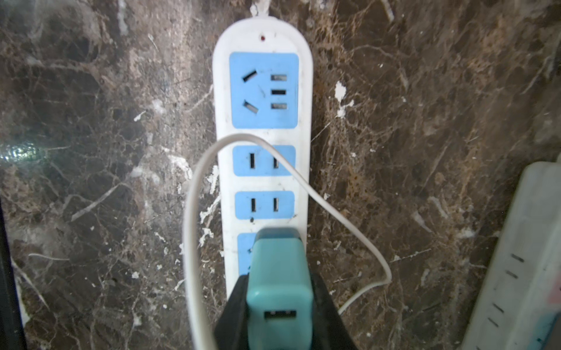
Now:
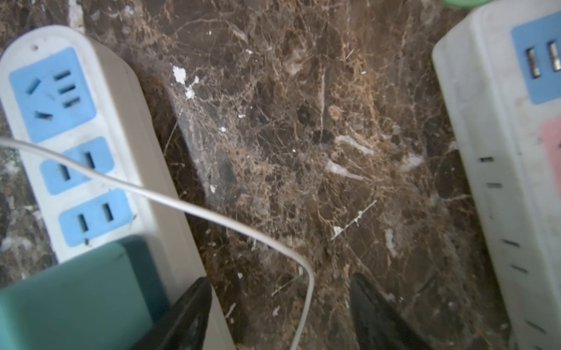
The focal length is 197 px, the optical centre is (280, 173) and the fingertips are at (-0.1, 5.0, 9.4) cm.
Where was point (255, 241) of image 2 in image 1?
[339, 245]
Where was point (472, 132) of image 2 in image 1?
[518, 237]
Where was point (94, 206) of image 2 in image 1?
[267, 196]
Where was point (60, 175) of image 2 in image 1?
[248, 162]
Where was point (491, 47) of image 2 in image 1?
out of view
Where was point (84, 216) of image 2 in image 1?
[255, 201]
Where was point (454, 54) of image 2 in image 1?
[546, 182]
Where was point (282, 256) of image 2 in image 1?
[352, 261]
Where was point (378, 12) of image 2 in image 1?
[511, 115]
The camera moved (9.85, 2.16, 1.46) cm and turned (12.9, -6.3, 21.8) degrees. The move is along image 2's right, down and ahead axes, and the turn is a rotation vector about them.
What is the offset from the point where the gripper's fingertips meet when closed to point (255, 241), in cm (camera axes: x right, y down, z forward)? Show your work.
Same point in image 1: (339, 245)
Lens distortion: small
With the camera's turn undone = (339, 245) rotated by (-12.9, 6.3, -21.8) degrees = (407, 267)
Disparity in x = 407 - 255 = 152 px
Pixels from centre = 407 - 280 = 127 px
Depth = (focal length * move right - pixels from centre * move ahead) / disparity = (197 * 9.85 - 127 * 1.46) / 152 = (1940.45 - 185.42) / 152 = 1755.03 / 152 = 11.5 cm
Right of the camera: about -1.5 cm
Down from the camera: about 3.8 cm
Offset = (right, down, depth) - fingertips = (-1.5, 3.8, 11.5) - (-0.1, 5.0, 9.4) = (-1.4, -1.2, 2.1) cm
Would closing now pinch that exact spot? no
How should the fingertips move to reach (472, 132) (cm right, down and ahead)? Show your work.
Same point in image 1: (518, 237)
Lens distortion: small
With the camera's turn undone = (518, 237) rotated by (-12.9, 6.3, -21.8) degrees = (614, 181)
Disparity in x = 614 - 472 = 142 px
Pixels from centre = 614 - 280 = 334 px
Depth = (focal length * move right - pixels from centre * move ahead) / disparity = (197 * 9.85 - 334 * 1.46) / 142 = (1940.45 - 487.64) / 142 = 1452.81 / 142 = 10.2 cm
Right of the camera = (x - centre x) * depth / focal length = (472 - 280) * 10.2 / 197 = 9.9 cm
Down from the camera = (y - centre y) * depth / focal length = (132 - 173) * 10.2 / 197 = -2.1 cm
Offset = (right, down, depth) - fingertips = (9.9, -2.1, 10.2) - (-0.1, 5.0, 9.4) = (10.0, -7.1, 0.8) cm
Would closing now pinch that exact spot? no
